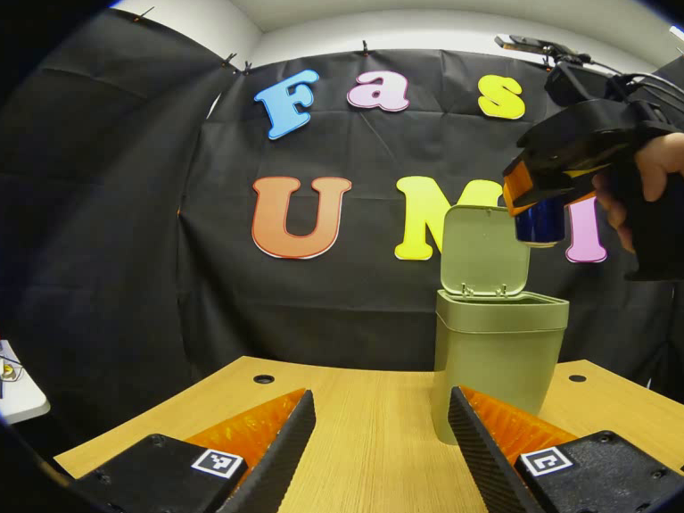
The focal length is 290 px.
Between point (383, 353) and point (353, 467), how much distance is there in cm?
45.7

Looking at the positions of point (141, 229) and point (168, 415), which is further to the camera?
point (141, 229)

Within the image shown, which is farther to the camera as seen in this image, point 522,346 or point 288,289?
point 288,289

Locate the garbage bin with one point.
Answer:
[498, 363]

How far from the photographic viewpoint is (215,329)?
79.1 cm

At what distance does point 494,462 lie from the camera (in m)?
0.063

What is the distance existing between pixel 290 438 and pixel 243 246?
765 millimetres

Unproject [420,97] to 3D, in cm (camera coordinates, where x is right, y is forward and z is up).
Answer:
(25.0, 83.9, 64.7)

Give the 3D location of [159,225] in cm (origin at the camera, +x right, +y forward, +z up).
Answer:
(-56.5, 74.2, 11.8)

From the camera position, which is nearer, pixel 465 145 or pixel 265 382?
pixel 265 382

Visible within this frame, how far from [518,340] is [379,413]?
308 millimetres

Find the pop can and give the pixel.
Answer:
(539,221)

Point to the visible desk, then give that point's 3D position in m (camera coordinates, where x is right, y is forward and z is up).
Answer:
[372,475], at (0.026, 0.269, -0.324)

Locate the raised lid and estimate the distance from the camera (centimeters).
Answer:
[486, 250], 46.4 centimeters

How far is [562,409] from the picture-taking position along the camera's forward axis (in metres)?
0.353

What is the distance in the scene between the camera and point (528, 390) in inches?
11.27

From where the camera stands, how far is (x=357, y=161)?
0.826m

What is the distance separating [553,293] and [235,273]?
95.5 centimetres

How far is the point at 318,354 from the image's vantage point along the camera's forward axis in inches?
29.59

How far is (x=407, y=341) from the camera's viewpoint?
2.400ft

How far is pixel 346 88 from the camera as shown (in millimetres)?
865
